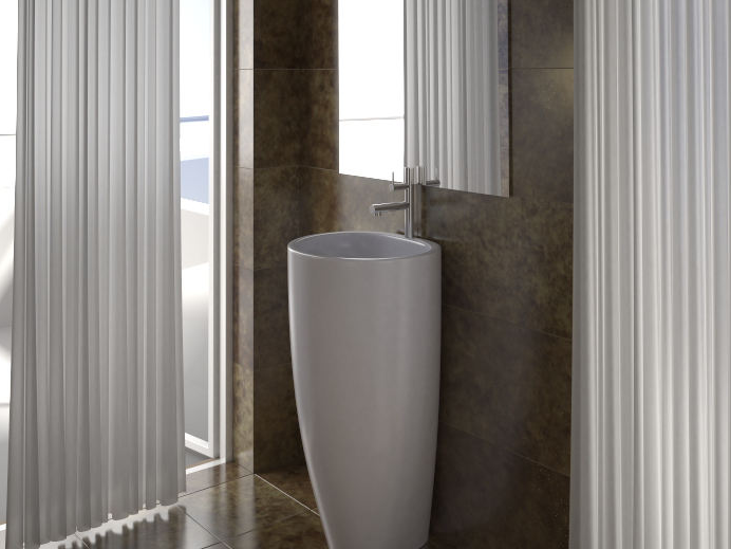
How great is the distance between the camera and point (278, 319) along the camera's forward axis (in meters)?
3.44

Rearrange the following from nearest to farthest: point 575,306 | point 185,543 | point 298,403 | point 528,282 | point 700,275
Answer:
point 700,275 < point 575,306 < point 528,282 < point 298,403 < point 185,543

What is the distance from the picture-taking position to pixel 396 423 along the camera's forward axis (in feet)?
8.94

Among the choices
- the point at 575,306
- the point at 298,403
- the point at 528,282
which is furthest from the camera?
the point at 298,403

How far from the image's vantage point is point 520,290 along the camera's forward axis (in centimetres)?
265

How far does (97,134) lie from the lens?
280 centimetres

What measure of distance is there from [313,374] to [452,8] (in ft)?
3.71

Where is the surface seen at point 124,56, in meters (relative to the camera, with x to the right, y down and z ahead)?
(-0.77, -0.67, 2.80)

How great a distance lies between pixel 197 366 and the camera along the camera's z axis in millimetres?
3624

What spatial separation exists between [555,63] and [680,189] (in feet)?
1.59

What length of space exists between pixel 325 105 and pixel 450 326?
89cm

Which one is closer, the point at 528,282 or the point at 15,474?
the point at 528,282

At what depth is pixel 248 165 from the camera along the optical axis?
327cm

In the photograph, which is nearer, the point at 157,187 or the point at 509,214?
the point at 509,214

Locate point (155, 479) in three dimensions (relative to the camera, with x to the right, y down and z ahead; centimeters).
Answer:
(-68, 64, 317)

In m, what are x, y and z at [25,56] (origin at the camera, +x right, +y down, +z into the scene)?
(-1.01, -0.63, 2.60)

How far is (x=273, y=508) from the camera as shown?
3.24 m

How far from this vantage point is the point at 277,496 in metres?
3.32

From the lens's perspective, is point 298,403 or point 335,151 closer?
point 298,403

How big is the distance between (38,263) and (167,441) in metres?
0.75

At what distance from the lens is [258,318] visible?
3.38 metres

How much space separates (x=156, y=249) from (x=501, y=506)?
1295 millimetres

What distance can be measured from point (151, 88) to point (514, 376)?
1.41 meters
